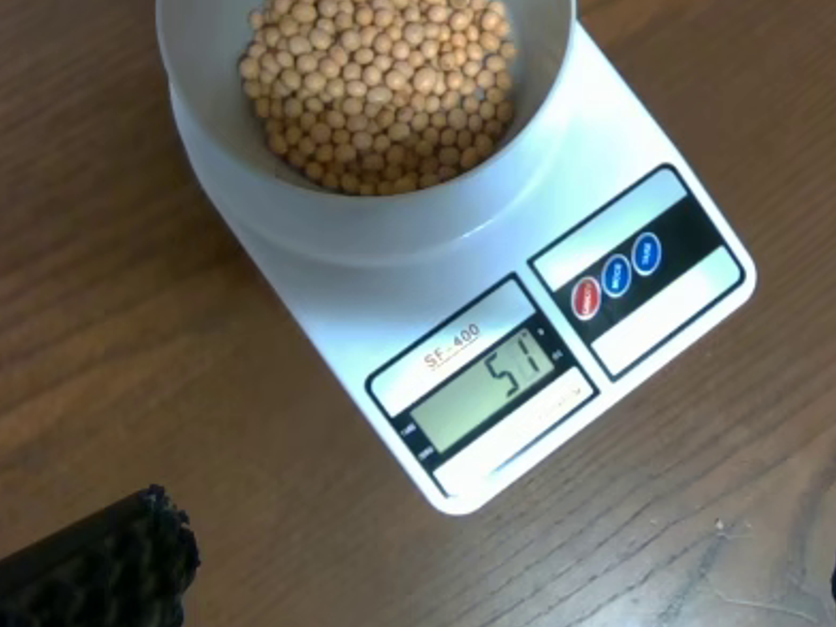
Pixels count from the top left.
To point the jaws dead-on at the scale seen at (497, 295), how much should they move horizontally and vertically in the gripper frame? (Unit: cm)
0.7 centimetres left, 3.8 centimetres down
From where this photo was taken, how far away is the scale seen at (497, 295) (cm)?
about 25.1 centimetres
